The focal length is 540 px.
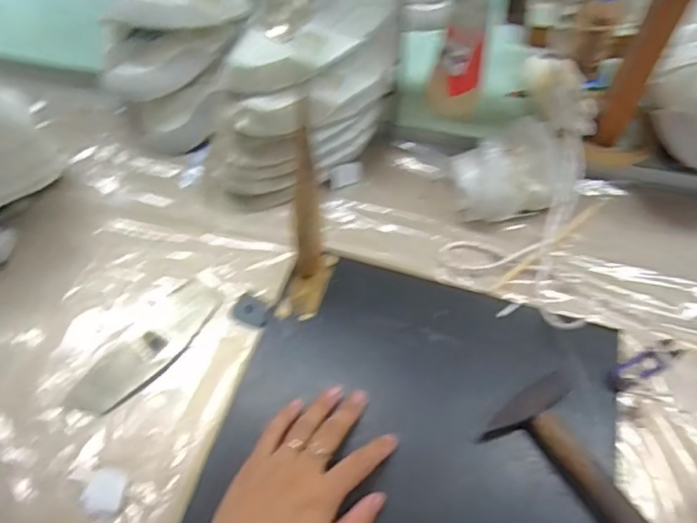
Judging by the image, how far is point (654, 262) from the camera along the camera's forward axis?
0.560 meters

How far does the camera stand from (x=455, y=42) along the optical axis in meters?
0.578

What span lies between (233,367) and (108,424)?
114 millimetres

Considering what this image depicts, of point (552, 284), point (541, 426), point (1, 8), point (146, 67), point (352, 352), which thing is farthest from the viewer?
point (1, 8)

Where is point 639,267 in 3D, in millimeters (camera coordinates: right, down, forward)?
(290, 6, 556)

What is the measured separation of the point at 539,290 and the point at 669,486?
188 millimetres

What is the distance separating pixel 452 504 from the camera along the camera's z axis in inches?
15.90

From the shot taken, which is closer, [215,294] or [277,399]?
[277,399]

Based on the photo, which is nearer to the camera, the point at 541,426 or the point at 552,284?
the point at 541,426

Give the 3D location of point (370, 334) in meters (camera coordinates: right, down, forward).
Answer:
(0.020, 0.066, 0.488)

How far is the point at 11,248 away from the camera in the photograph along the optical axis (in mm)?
538

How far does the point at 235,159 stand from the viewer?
0.577 m

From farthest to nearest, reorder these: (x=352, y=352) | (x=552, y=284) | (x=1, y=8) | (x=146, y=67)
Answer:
1. (x=1, y=8)
2. (x=146, y=67)
3. (x=552, y=284)
4. (x=352, y=352)

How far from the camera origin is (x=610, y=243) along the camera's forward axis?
1.869 feet

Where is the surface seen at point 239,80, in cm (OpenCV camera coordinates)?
(-11.0, -18.1, 53.3)

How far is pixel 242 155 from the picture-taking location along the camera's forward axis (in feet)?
1.885

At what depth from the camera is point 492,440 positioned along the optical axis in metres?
0.431

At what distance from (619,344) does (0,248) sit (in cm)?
59.9

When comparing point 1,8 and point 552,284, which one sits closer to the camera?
point 552,284

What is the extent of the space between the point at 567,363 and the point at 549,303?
0.247 feet

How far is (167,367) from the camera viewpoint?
0.479 metres

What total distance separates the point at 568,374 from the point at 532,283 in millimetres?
106

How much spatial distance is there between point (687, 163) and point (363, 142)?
1.070 feet
